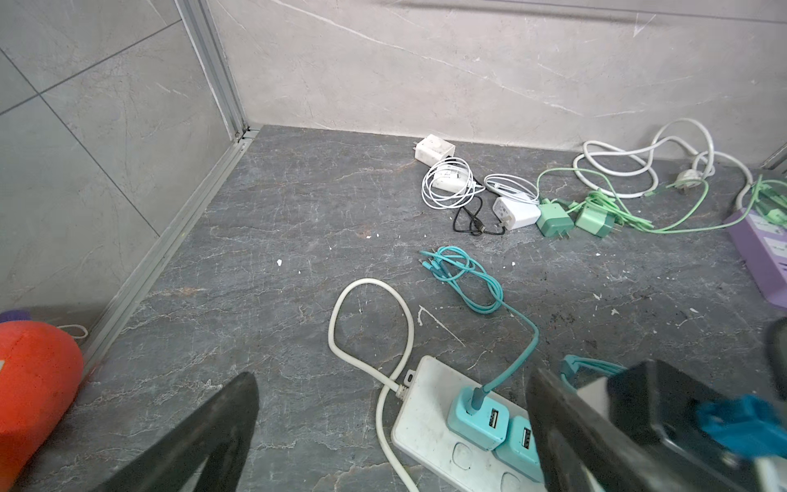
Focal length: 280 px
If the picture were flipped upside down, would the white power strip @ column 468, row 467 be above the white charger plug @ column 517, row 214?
Yes.
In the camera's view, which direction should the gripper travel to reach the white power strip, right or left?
Right.
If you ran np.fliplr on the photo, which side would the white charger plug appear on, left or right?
Left.
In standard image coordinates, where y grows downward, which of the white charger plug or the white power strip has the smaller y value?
The white charger plug.
